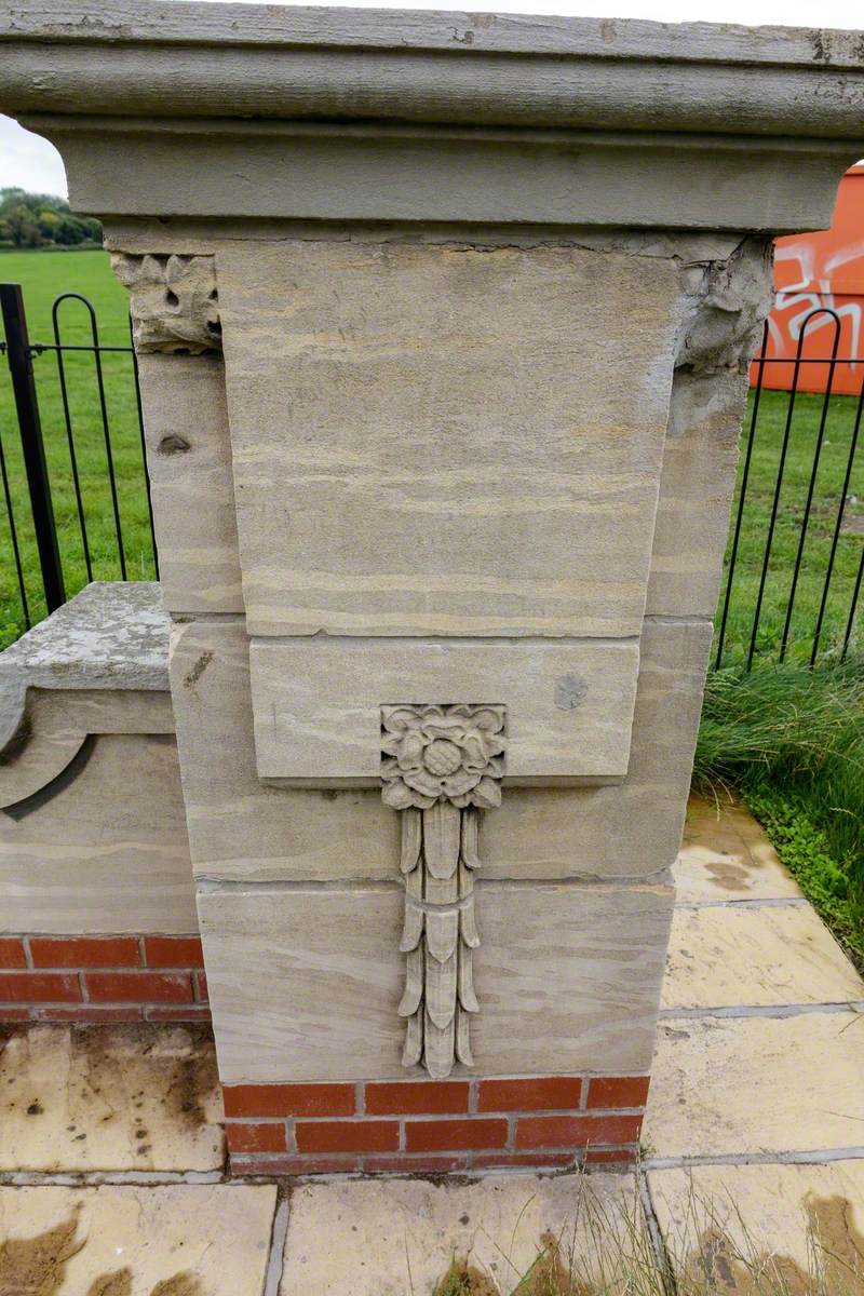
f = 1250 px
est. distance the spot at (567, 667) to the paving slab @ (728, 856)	1.78 metres
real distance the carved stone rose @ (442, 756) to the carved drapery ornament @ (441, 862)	0.21 metres
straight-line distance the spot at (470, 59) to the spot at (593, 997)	1.63 metres
